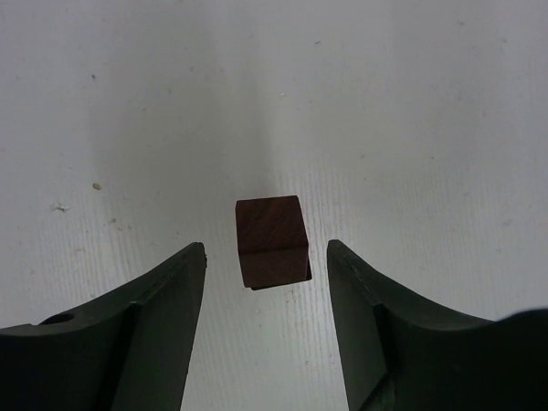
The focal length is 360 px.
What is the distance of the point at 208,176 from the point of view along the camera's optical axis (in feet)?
0.782

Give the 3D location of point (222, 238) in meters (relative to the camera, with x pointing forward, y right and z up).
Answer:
(0.241, -0.034, -0.022)

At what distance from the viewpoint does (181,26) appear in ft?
0.760

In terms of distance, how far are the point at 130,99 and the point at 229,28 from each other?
79 mm

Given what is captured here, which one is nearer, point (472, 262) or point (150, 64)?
point (150, 64)

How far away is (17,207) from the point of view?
232 millimetres

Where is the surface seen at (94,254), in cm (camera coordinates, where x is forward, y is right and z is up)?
(23.7, -11.8, -3.2)

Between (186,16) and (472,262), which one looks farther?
(472,262)

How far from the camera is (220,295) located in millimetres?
244

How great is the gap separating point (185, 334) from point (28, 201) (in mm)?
178

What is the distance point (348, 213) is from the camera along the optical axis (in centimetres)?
24.6

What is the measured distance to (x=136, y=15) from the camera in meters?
0.229

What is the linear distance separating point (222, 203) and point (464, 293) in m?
0.182

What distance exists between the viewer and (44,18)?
0.226m

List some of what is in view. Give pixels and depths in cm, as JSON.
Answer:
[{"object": "cube", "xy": [272, 240], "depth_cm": 15.4}]

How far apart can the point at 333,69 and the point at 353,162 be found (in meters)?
0.063

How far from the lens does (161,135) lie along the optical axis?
23.5cm
